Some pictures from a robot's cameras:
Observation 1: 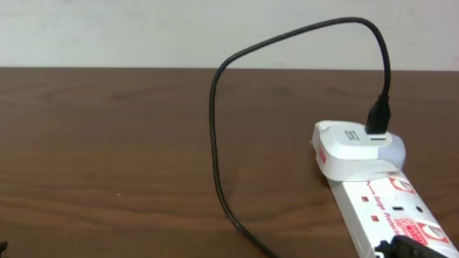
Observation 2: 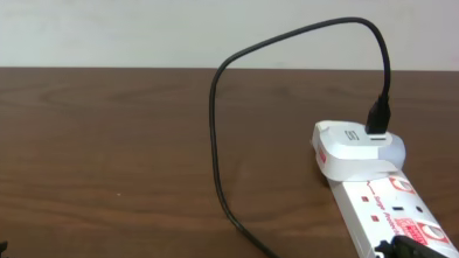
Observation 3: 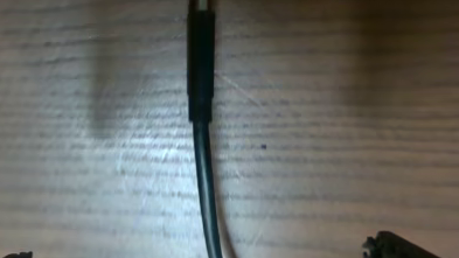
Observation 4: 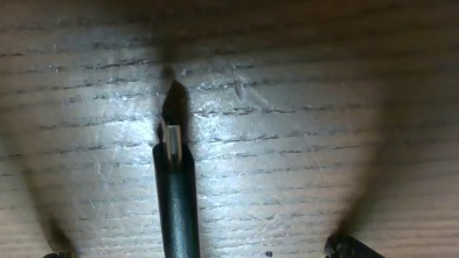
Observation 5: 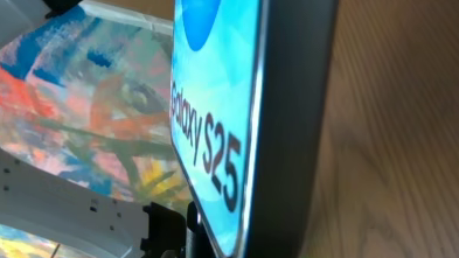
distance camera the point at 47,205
About 351 millimetres.
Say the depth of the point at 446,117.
About 281 millimetres.
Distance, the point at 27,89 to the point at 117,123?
About 267 millimetres.
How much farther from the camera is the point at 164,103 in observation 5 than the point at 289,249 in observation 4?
964 millimetres.
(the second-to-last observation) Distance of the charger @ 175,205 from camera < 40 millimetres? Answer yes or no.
No.
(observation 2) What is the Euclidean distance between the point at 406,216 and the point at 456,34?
About 413 millimetres.
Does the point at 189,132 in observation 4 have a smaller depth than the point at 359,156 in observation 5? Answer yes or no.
Yes.
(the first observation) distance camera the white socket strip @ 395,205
About 313 millimetres.
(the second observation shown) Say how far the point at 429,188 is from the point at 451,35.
About 325 millimetres.
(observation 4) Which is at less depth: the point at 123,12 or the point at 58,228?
The point at 123,12.
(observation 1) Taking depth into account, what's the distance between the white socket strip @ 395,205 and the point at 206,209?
About 153 millimetres.
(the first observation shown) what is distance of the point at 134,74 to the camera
About 583 millimetres.
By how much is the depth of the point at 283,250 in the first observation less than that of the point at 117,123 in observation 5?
809 millimetres.
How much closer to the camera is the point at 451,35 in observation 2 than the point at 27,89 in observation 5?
400 millimetres.
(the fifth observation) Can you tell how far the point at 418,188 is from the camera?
About 289 millimetres.
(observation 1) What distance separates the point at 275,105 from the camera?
About 501 millimetres.
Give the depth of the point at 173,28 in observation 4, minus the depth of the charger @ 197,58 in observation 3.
-48 millimetres.
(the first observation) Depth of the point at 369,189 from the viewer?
About 329 millimetres.
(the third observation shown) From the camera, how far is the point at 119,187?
About 129 millimetres.
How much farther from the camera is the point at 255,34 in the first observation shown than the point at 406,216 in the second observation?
283 millimetres.
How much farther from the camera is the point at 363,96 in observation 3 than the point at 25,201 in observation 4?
43 millimetres.
